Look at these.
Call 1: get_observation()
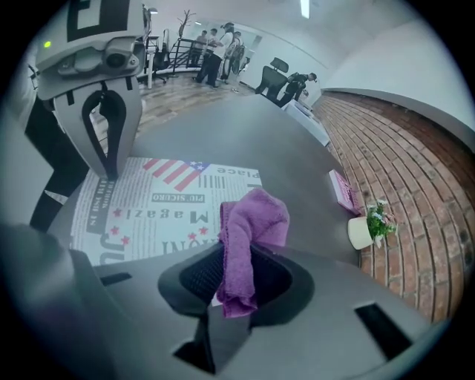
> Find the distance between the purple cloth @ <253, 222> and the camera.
~10.6 cm
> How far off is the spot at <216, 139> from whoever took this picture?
~23.4 cm
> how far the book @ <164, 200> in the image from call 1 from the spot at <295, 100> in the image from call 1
~194.1 cm
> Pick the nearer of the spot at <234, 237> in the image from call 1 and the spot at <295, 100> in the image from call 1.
The spot at <234, 237> in the image from call 1
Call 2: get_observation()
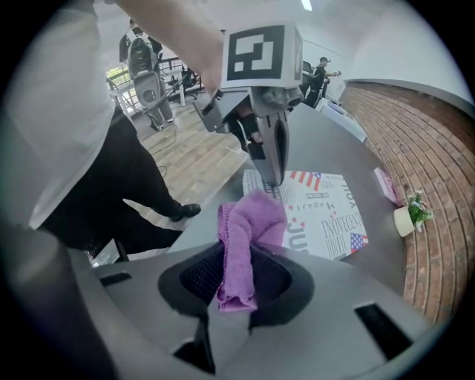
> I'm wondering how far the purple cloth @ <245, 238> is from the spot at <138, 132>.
~239.4 cm
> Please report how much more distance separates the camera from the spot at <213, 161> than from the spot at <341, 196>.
~103.4 cm
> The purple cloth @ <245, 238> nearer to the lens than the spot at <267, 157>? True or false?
True
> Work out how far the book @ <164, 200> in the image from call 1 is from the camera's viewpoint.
~11.1 cm
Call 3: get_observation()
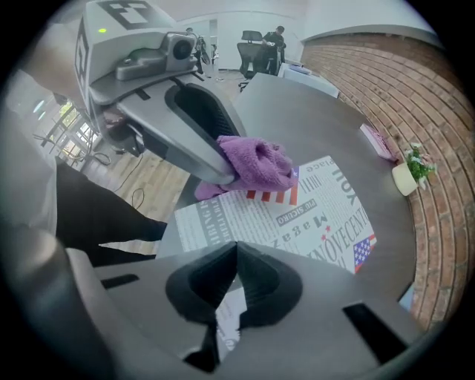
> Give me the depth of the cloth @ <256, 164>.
~8.6 cm
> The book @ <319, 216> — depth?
~11.7 cm
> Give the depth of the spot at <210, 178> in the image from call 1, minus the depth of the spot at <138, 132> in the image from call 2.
-129.9 cm
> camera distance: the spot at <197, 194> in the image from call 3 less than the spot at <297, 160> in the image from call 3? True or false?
True
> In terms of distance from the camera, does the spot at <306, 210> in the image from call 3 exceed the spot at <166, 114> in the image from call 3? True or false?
True
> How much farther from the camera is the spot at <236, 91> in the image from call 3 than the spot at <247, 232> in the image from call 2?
180.1 cm
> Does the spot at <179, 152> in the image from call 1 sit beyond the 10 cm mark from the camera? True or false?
True
